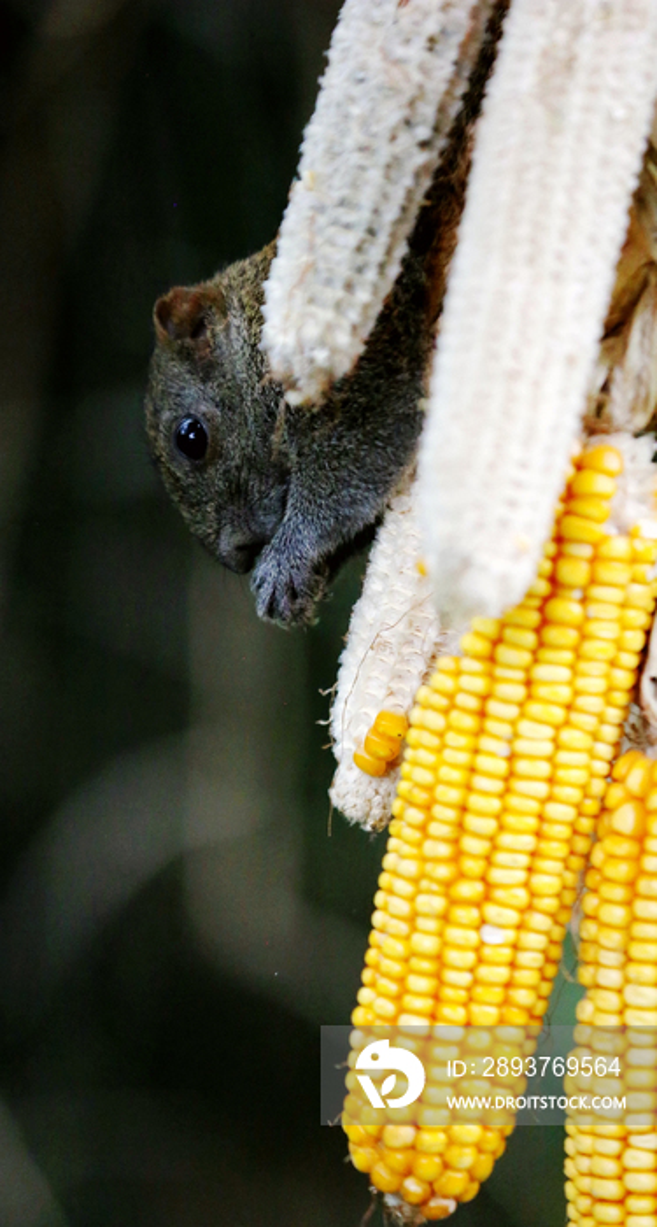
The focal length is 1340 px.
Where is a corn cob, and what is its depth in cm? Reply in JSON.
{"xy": [381, 663], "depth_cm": 22.3}
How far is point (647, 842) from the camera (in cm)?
19.4
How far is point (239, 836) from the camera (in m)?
0.312
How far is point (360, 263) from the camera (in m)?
0.185
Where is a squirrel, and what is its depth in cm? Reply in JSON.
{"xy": [277, 446], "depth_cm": 29.6}
